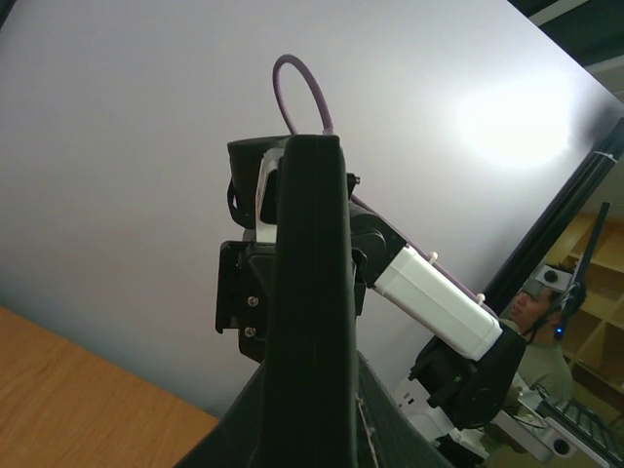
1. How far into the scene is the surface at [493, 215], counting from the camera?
74.7 cm
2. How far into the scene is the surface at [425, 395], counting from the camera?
45.3 cm
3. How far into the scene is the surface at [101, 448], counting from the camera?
52.3 cm
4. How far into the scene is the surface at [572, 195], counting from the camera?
73.1 cm
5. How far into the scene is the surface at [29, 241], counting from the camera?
67.4 cm
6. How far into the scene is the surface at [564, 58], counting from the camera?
70.9 cm
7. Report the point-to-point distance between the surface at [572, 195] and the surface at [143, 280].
83.4 cm
